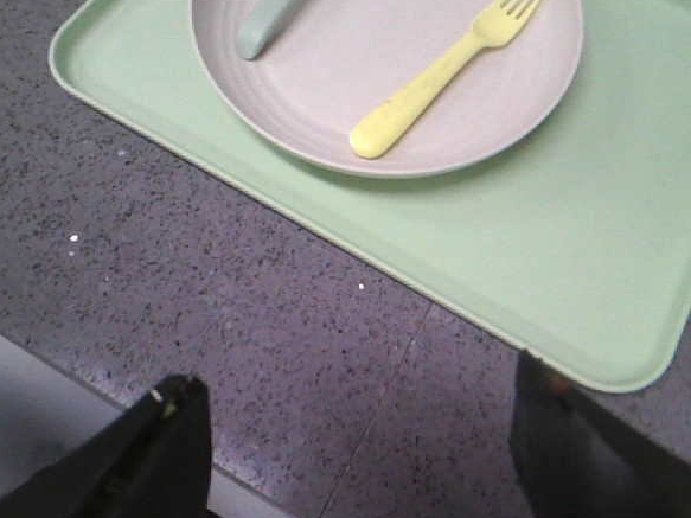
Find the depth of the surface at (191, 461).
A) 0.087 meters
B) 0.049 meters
A)

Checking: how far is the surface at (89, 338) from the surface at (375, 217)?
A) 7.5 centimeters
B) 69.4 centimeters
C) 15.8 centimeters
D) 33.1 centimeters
C)

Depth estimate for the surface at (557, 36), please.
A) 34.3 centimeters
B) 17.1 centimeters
A)

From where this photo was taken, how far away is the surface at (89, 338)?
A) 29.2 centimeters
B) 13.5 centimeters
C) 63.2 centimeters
A)

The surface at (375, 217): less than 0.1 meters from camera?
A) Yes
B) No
B)

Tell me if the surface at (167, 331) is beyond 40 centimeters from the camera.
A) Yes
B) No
B)

